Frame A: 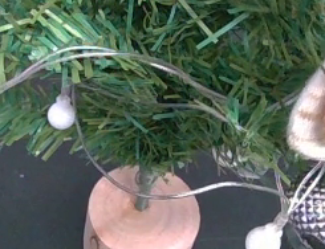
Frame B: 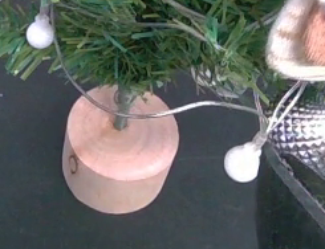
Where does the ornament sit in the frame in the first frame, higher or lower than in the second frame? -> lower
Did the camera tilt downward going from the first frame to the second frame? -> yes
